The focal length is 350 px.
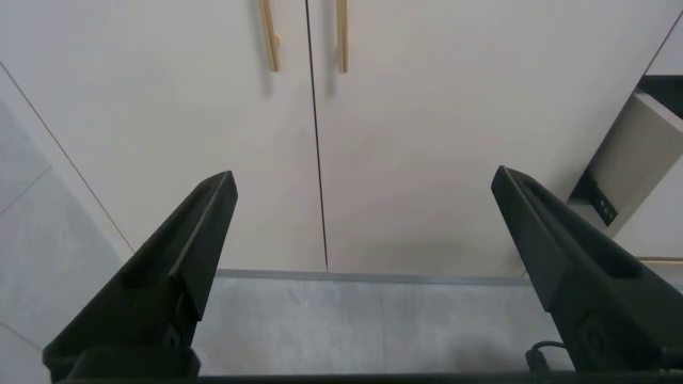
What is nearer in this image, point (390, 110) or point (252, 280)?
point (390, 110)

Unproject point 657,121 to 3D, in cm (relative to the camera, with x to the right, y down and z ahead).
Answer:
(36.2, -8.5, 39.8)

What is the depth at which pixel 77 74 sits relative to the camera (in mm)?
405

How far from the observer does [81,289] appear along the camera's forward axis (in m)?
0.566

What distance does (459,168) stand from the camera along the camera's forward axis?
0.501m

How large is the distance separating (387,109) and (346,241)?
0.863 ft

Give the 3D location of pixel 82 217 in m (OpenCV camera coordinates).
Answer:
(-0.423, 0.036, 0.564)

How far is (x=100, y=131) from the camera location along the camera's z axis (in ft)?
1.507

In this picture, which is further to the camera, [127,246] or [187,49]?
[127,246]

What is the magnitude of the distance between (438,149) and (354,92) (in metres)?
0.144

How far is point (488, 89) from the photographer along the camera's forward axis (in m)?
0.416

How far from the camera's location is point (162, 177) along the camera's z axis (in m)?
0.510

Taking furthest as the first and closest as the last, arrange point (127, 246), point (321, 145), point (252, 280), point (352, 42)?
point (252, 280) > point (127, 246) > point (321, 145) > point (352, 42)

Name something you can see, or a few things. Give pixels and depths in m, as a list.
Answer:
- cabinet doors [428, 127]: 0.453 m

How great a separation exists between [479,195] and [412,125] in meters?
0.177

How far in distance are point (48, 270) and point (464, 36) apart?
25.50 inches

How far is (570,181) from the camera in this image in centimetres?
52.2

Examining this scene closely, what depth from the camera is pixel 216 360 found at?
2.199 feet
